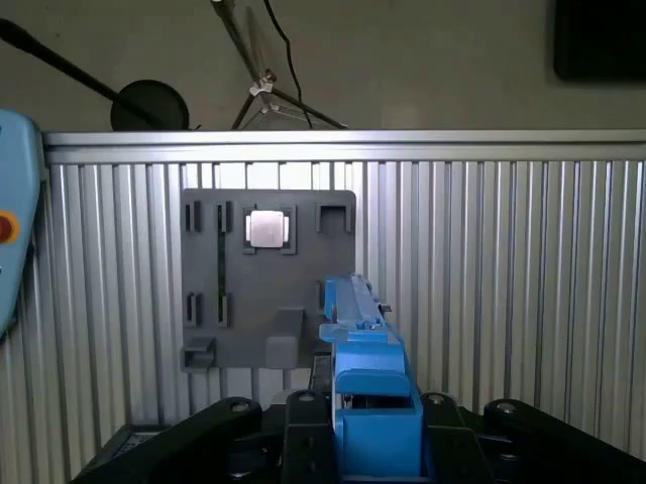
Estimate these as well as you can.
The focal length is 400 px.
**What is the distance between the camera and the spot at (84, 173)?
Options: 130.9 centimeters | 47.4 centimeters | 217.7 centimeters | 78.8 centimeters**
47.4 centimeters

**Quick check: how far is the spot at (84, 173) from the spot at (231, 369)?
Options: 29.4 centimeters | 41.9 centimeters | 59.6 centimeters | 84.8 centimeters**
29.4 centimeters

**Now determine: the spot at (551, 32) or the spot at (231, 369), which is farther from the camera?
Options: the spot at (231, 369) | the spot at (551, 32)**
the spot at (551, 32)

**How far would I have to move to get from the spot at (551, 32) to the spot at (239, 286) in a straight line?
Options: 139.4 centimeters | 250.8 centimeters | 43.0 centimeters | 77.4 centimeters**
139.4 centimeters

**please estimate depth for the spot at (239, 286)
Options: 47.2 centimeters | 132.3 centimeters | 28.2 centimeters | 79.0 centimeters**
47.2 centimeters

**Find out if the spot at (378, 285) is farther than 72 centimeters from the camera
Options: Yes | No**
No

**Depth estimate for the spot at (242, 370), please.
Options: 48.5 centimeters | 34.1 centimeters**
48.5 centimeters

